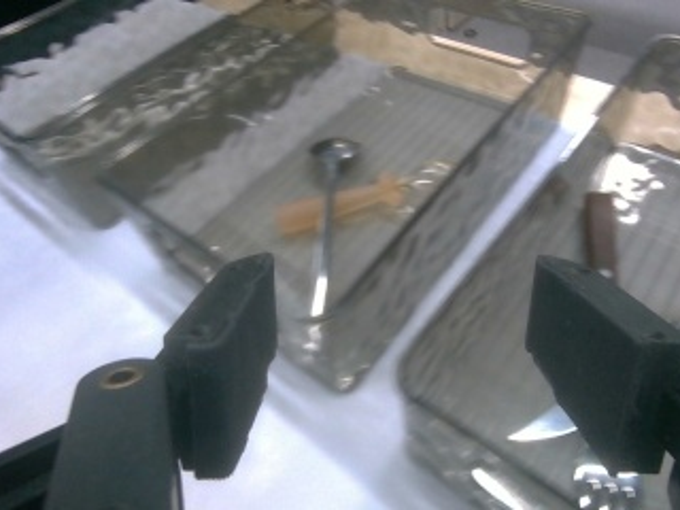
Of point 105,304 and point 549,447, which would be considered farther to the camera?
point 105,304

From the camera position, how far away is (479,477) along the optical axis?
15.7cm

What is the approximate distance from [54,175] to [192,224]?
0.271 ft

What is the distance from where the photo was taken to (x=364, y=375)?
0.231 meters

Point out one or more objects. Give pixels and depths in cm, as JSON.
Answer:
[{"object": "spoon", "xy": [328, 228], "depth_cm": 27.0}]

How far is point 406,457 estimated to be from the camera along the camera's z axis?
20.6 cm

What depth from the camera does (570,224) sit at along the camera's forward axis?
0.892ft

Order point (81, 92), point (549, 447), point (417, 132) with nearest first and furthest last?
point (549, 447) → point (417, 132) → point (81, 92)

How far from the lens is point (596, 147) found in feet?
0.853

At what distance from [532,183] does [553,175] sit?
102 millimetres

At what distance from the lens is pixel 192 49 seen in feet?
1.003

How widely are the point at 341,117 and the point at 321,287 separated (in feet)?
0.549

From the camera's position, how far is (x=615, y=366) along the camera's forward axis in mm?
70

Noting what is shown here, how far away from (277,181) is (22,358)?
0.182 m

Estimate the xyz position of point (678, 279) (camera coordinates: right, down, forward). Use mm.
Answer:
(185, 13, 242)

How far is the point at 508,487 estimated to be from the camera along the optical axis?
0.474ft

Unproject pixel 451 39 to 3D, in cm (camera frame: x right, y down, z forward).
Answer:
(8.5, -16.4, 34.6)

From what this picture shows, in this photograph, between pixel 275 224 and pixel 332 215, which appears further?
pixel 275 224
